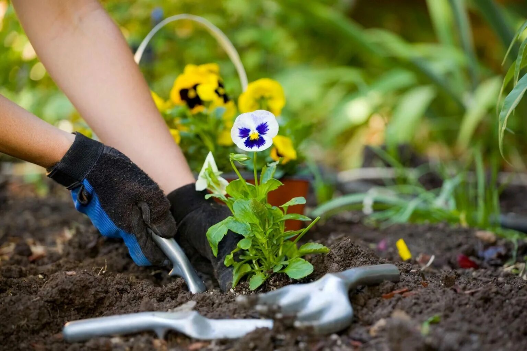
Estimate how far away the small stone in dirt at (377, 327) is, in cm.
212.1
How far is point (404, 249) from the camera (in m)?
2.448
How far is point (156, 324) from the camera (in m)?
2.122
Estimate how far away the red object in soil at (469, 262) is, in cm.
246.9
